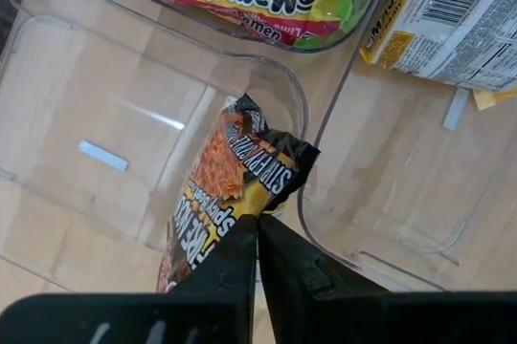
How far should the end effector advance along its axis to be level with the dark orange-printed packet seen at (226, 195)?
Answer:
20 millimetres
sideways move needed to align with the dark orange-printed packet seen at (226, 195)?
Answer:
Left by 12 millimetres
